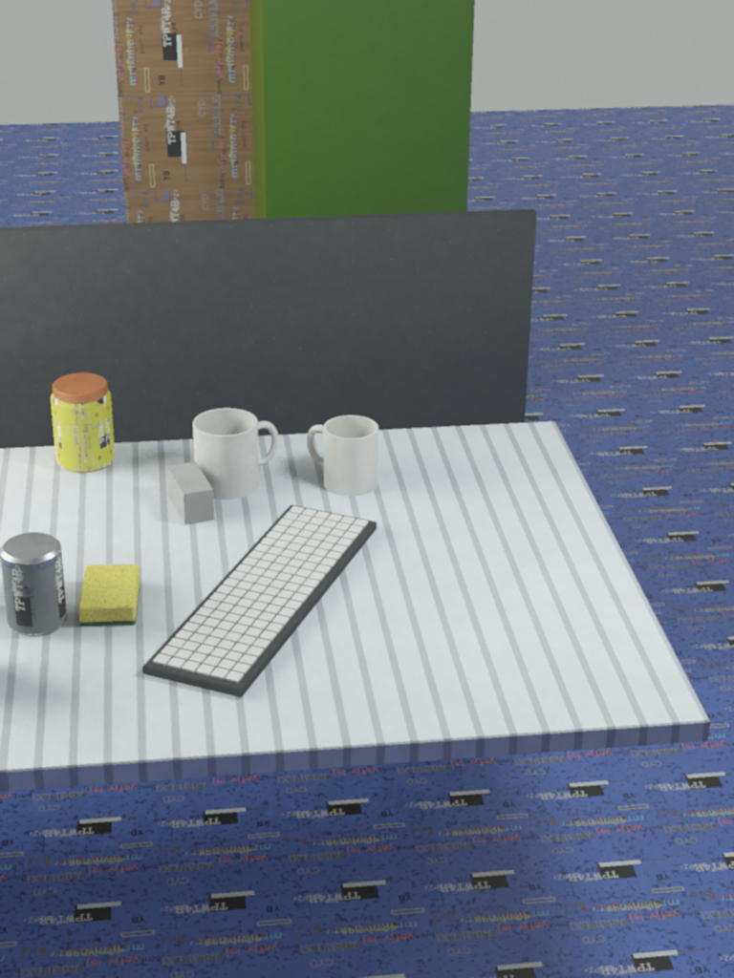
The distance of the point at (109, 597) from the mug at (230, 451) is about 1 ft.
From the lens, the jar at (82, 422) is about 8 ft away.
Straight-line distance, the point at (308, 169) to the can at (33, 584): 6 ft.
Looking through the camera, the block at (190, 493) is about 8 ft away.
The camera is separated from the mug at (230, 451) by 8 ft.
